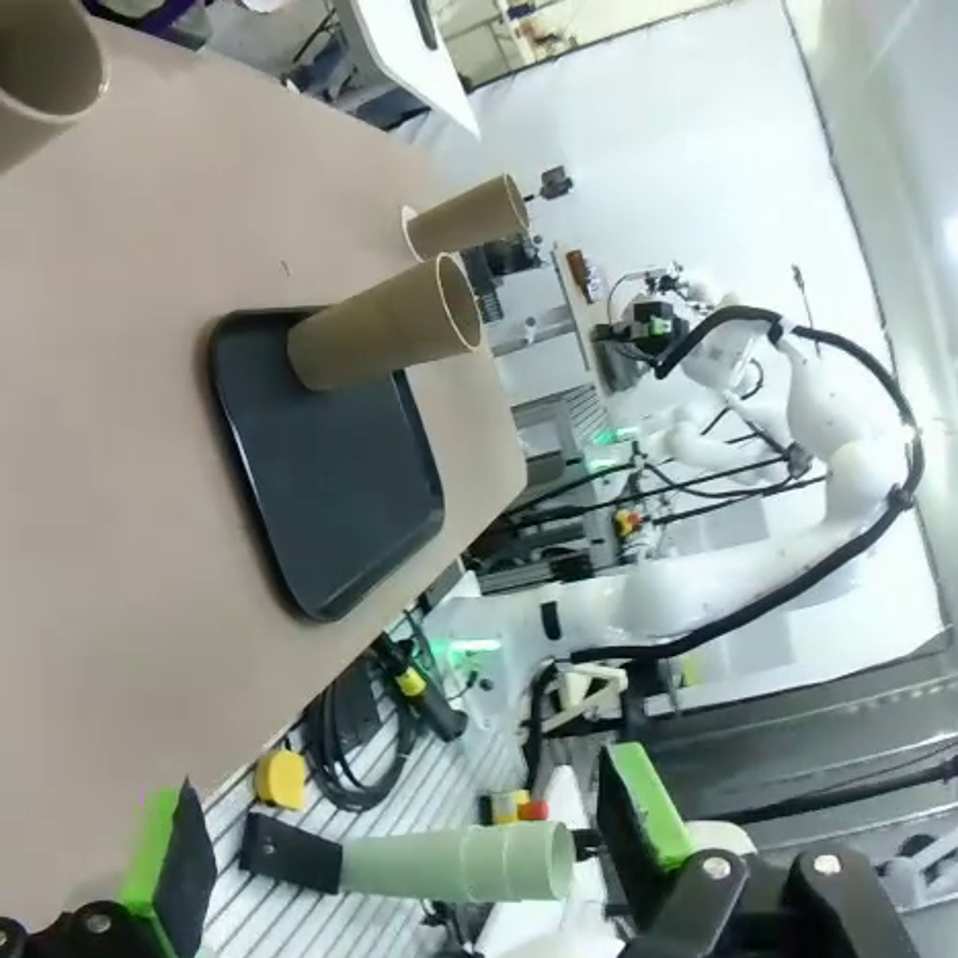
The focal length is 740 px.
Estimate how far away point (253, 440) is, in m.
0.575
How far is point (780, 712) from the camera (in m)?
3.981
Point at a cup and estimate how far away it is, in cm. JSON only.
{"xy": [411, 318], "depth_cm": 58.4}
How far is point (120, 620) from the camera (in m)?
0.421
